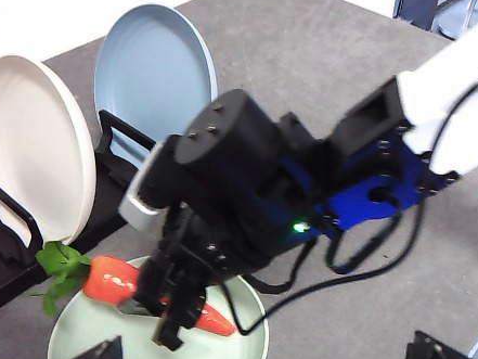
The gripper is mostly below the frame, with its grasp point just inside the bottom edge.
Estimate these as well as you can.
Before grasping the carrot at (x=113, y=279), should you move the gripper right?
No.

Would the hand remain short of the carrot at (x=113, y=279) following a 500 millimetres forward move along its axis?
No.

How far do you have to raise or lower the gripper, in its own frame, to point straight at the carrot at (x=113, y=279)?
Down by 117 millimetres.

